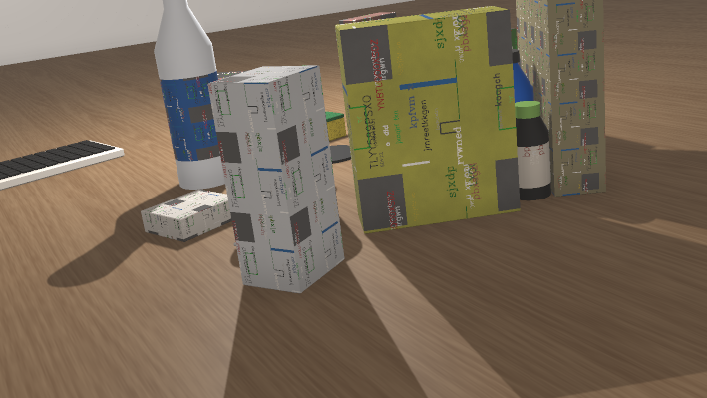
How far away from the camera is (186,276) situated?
0.739m

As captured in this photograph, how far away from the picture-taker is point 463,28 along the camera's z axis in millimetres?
733

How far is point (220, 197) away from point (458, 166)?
28.7 centimetres

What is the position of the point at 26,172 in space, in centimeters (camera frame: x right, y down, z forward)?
(-50.0, -4.1, 116.5)

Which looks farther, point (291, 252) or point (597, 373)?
point (291, 252)

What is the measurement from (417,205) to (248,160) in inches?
8.35

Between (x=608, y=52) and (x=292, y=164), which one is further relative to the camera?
(x=608, y=52)

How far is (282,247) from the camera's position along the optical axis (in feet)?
2.175

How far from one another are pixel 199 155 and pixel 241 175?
0.365 meters

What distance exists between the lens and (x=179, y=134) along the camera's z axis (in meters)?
1.000

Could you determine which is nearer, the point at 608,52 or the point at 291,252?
the point at 291,252

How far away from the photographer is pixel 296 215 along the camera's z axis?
657 millimetres

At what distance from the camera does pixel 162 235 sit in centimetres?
85.5

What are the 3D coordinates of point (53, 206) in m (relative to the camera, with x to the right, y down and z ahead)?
(-0.402, 0.010, 1.021)

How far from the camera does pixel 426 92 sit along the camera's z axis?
0.749m

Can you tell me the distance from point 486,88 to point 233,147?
267mm

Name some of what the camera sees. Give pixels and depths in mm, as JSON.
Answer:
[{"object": "box", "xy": [187, 215], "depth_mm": 832}, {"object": "keyboard", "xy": [19, 171], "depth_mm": 1172}, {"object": "bottle", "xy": [186, 83], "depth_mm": 975}]

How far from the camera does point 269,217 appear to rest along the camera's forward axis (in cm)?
65.9
